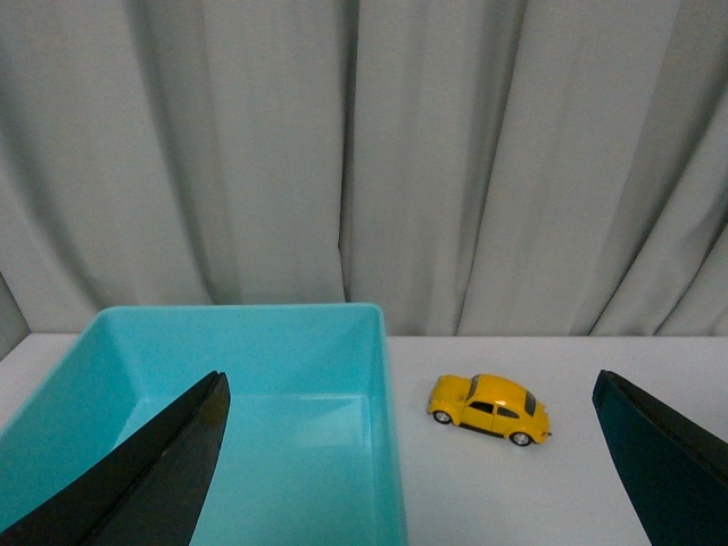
**Question:** How big is the gap between the gripper tips and the yellow beetle toy near x=491, y=407, in centimeters?
**Answer:** roughly 31.6 cm

**Question:** Distance from the jaw tips to the teal bin near x=385, y=374 along the approach axis, in centimeters?
**Answer:** roughly 16.7 cm

